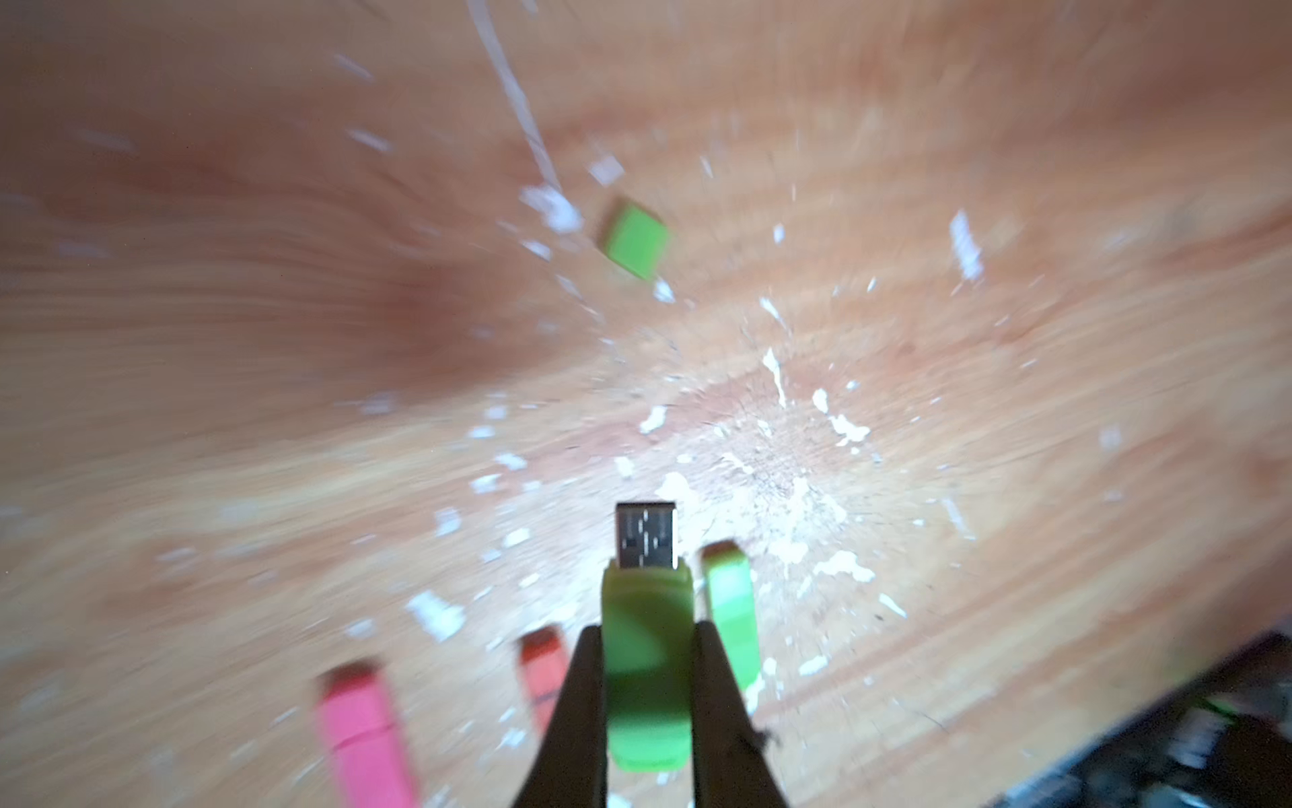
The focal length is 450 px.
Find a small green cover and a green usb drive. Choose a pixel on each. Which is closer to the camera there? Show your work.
Small green cover: pixel (639, 233), depth ≈ 15.6 cm
Green usb drive: pixel (648, 593), depth ≈ 8.6 cm
Comparison: 8.6 < 15.6
Answer: green usb drive
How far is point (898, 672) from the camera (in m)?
0.228
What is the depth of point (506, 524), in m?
0.164
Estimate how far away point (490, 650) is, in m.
0.170
